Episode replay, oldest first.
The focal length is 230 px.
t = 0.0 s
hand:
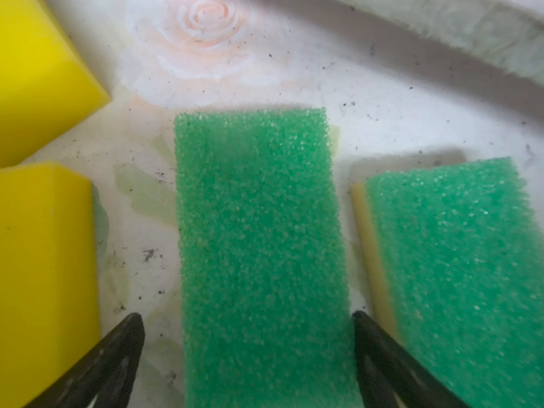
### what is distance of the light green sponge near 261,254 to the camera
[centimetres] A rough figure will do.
9

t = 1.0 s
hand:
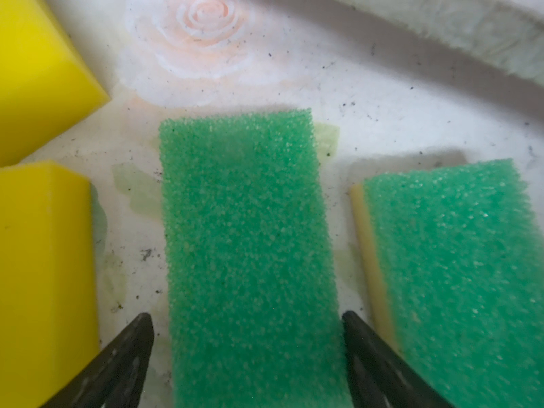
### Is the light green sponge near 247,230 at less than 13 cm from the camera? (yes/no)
Yes.

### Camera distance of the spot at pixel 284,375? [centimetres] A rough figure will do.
8

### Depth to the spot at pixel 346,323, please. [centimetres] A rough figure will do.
10

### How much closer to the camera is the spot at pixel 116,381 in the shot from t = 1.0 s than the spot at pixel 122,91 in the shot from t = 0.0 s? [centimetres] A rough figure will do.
4

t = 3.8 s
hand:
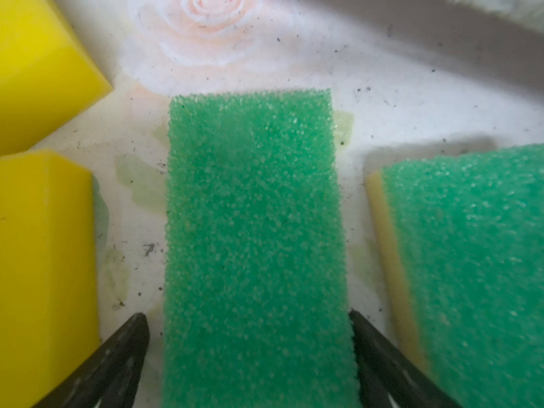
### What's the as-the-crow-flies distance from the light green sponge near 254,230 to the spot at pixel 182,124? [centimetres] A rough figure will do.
5

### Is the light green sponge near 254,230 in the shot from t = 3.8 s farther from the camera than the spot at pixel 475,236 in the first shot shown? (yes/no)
No.

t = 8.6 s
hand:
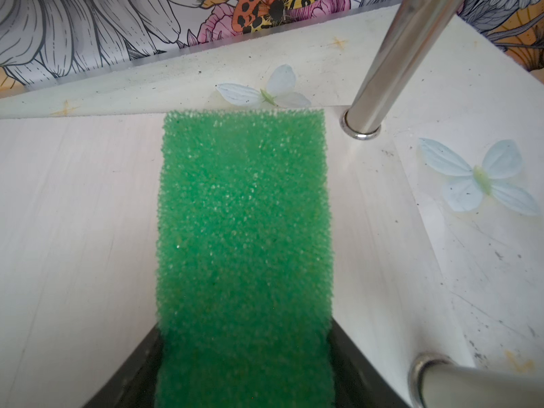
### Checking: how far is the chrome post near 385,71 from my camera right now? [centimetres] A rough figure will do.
14

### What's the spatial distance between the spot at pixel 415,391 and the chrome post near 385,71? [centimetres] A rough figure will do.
16

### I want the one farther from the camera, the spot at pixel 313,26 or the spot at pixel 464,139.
spot at pixel 313,26

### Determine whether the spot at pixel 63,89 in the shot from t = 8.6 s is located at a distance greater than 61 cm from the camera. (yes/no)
No.

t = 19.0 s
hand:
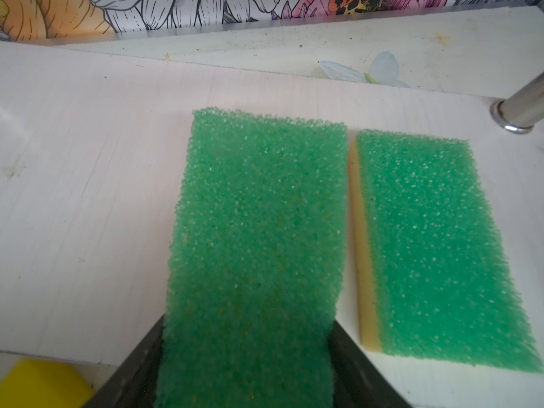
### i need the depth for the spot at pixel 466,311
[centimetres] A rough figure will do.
12

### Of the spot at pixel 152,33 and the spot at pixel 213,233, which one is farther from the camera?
spot at pixel 152,33

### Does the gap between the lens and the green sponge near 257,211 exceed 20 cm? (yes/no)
No.

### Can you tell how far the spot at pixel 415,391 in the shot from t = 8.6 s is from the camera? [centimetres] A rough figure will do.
12

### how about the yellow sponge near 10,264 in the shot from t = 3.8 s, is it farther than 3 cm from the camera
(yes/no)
Yes.

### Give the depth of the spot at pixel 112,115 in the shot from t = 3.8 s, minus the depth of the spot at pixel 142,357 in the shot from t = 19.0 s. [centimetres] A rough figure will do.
4

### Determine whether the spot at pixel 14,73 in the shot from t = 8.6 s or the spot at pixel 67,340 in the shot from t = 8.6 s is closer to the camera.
spot at pixel 67,340 in the shot from t = 8.6 s

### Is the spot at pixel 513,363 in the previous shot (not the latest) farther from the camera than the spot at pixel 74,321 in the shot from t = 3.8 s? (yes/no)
Yes.

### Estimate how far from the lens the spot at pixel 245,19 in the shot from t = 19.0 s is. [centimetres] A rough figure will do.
34

